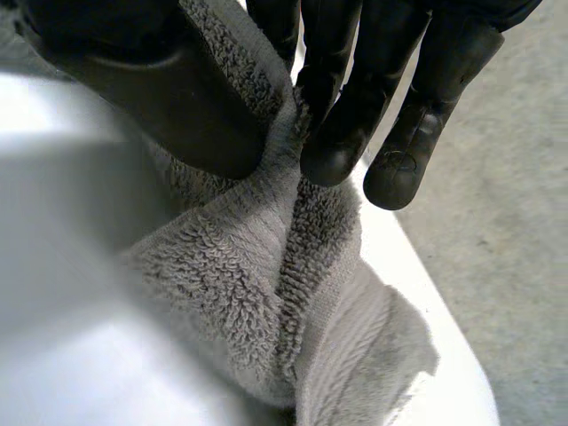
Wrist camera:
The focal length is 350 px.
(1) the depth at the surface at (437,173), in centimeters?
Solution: It's 60.9 cm away.
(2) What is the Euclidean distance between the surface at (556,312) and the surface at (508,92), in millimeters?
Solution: Best guess: 366 mm.
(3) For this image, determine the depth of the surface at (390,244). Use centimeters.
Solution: Somewhere near 53.3 cm.
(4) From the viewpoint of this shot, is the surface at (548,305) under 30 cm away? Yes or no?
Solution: No.
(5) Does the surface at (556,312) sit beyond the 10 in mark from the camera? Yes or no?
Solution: Yes.
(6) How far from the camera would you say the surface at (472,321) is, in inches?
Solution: The camera is 24.6 in from the surface at (472,321).
